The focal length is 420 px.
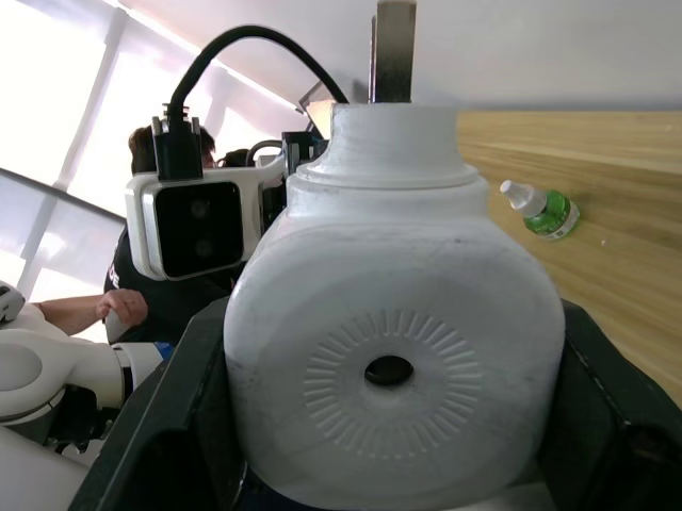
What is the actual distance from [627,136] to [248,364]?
1.509 ft

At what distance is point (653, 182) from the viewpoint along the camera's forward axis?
0.354 metres

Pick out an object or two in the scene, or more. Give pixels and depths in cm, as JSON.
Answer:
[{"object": "spare bottle", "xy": [540, 210], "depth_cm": 39.6}]

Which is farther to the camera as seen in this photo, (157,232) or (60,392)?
(60,392)

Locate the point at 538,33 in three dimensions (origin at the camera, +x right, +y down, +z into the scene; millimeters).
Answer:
(185, -207, 384)

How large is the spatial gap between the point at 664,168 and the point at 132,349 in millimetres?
470

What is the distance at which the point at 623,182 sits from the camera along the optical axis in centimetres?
37.9

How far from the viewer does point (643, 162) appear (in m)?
0.371

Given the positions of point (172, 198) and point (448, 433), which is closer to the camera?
point (448, 433)

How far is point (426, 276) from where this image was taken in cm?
6.3

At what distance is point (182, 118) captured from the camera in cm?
17.9

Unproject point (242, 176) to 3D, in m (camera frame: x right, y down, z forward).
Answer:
(-0.045, -0.036, 0.193)

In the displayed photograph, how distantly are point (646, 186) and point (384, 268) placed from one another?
0.398m

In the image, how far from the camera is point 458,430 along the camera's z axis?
0.072m

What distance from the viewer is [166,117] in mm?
179

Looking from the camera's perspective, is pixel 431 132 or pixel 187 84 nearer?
pixel 431 132

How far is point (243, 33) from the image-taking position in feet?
0.696
